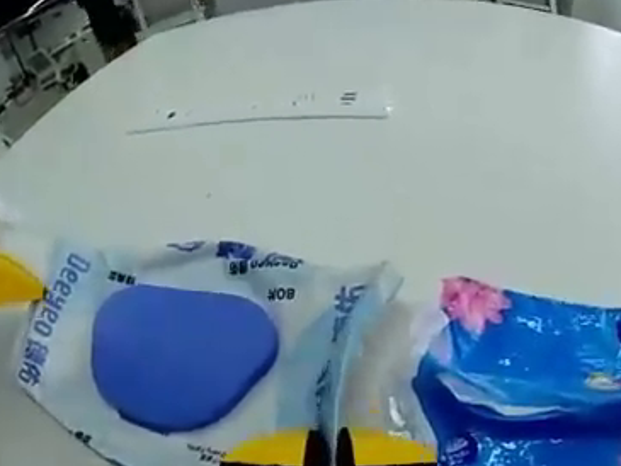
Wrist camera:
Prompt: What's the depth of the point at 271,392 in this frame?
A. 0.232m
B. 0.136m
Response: B

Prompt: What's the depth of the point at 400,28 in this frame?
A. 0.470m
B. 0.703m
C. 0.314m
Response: A

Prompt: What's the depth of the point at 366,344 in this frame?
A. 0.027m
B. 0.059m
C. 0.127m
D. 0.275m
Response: C

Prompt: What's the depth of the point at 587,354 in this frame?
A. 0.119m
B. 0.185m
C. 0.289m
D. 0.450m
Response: A

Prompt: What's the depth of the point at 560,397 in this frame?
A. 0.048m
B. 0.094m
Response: B

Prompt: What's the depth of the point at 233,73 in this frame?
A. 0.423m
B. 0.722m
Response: A

